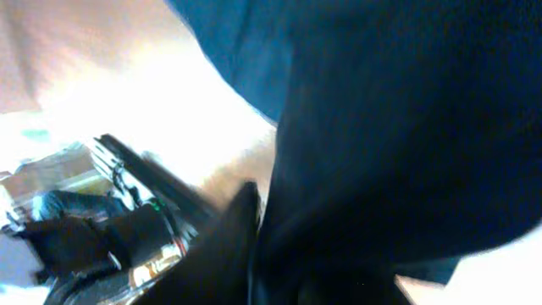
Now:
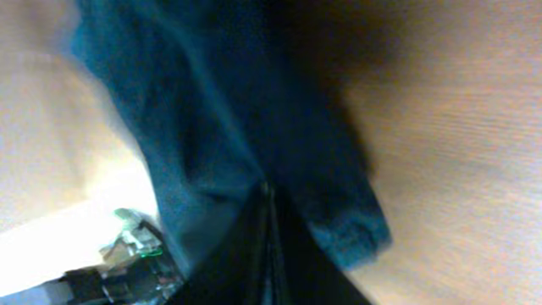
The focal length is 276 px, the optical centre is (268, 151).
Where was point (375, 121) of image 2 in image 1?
out of view
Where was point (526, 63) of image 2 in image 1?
out of view
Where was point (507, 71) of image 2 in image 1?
out of view
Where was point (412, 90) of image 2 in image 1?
out of view
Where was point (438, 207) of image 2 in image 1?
out of view
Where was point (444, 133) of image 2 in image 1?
out of view
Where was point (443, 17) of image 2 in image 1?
out of view
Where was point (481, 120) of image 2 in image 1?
out of view
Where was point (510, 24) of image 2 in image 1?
out of view
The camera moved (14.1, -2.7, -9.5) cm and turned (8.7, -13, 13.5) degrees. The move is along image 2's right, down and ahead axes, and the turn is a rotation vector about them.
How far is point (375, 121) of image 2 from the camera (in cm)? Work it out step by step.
In image 1: out of view, so can't triangulate
Depth by eye ≈ 14.1 cm
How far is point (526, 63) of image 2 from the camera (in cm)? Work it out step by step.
In image 1: out of view, so can't triangulate
Depth by eye ≈ 9.6 cm
